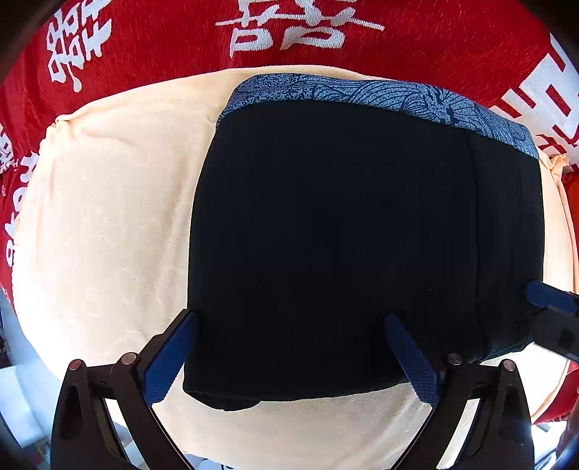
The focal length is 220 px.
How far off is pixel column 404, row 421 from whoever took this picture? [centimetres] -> Looks like 13.1 cm.
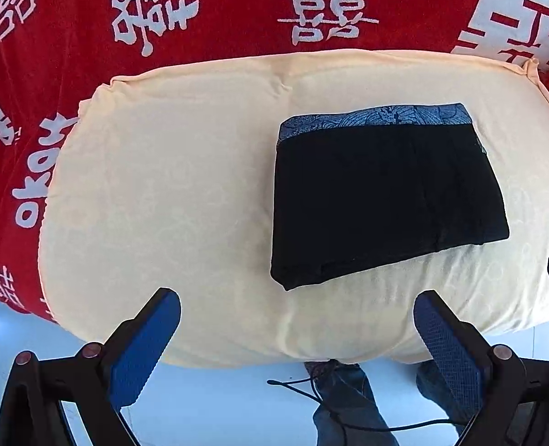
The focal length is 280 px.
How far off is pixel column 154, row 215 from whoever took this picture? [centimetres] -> Looks like 40.0 cm.
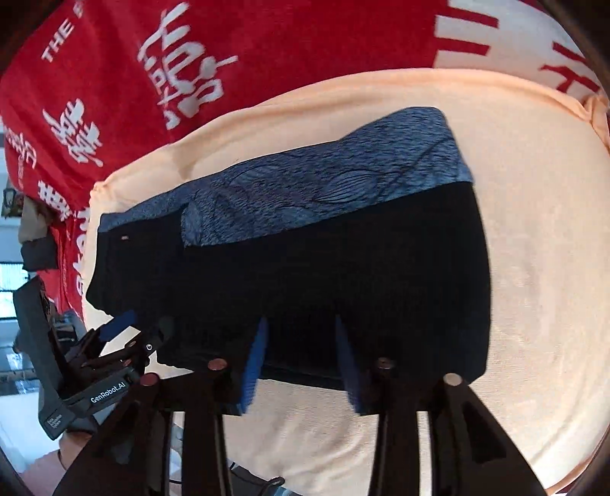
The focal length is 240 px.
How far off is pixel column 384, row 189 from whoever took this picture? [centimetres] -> Looks like 14.0 cm.
